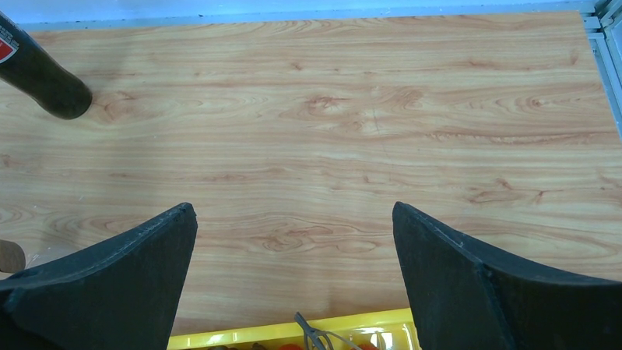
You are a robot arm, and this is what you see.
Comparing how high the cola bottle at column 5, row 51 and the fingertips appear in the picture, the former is higher.
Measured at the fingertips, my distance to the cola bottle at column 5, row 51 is 0.415 meters.
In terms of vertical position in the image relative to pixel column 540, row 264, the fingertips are further up.
